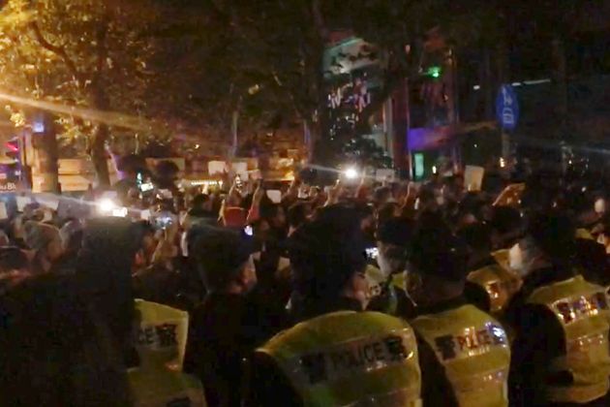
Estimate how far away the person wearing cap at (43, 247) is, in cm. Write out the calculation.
Edge pixels: (39, 222), (39, 274)
Real size ≈ 35.6 cm
Apparent size = 274 - 222 = 52 px
Focal length ≈ 1060 px
Depth = focal length * real size / apparent size = 1060 * 35.6 / 52 = 725.7 cm
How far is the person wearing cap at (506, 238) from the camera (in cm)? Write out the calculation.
Edge pixels: (510, 205), (501, 265)
Real size ≈ 36.9 cm
Apparent size = sqrt((510 - 501)^2 + (265 - 205)^2) = 61 px
Depth = focal length * real size / apparent size = 1060 * 36.9 / 61 = 641.2 cm
